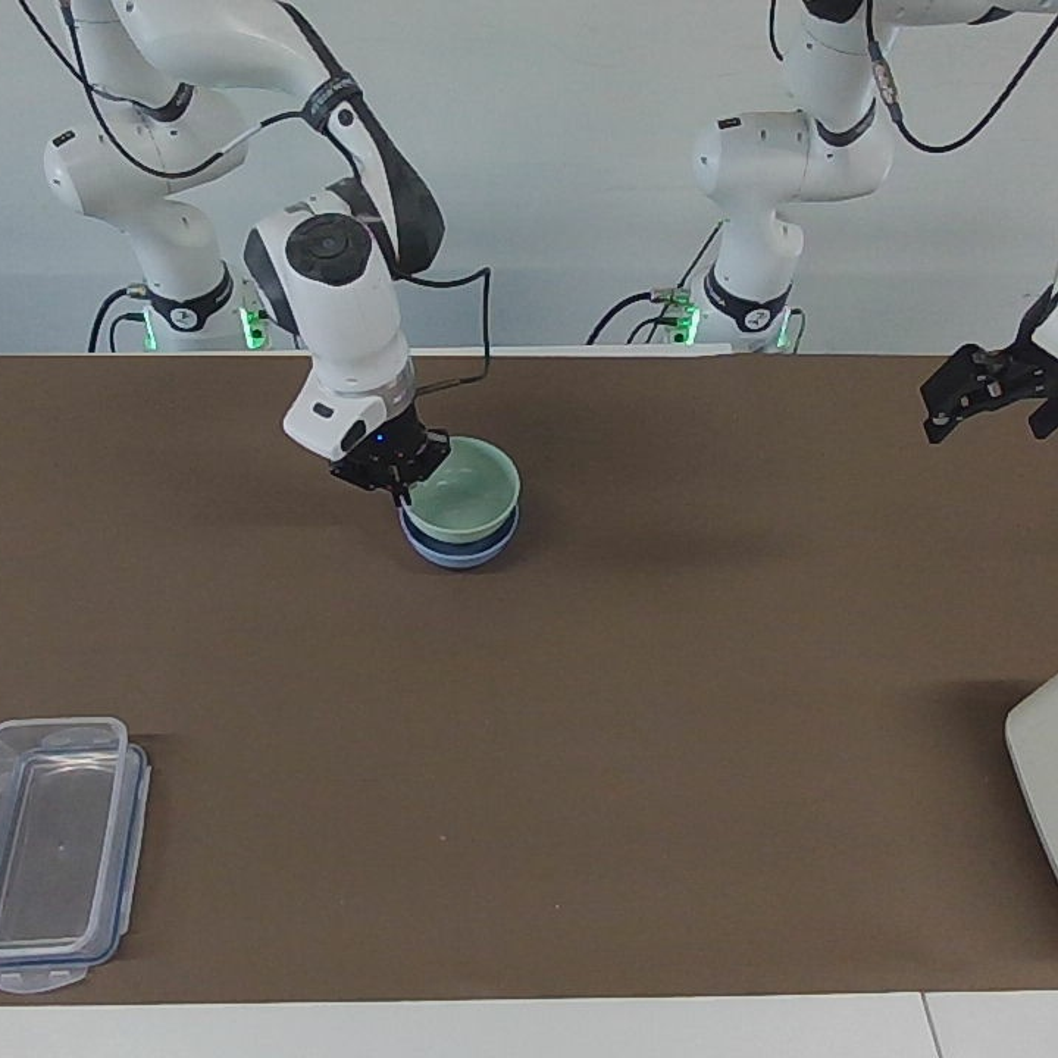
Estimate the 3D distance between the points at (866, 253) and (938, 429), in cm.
137.1
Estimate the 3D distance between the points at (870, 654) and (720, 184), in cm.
60.6
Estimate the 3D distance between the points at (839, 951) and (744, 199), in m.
0.870
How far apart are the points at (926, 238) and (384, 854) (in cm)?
170.6
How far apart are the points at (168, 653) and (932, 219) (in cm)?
172.0
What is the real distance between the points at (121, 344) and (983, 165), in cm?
163.6
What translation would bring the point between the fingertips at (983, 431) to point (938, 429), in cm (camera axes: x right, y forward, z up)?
-4.9, -2.2, -0.1
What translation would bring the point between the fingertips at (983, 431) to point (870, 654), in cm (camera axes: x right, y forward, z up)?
1.5, 24.4, -21.8
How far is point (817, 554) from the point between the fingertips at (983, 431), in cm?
33.8
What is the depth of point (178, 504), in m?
1.092
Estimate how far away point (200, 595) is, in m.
1.018
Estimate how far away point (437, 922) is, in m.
0.823
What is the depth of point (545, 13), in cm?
148.4
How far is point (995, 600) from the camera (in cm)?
103.3
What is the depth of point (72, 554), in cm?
104.8
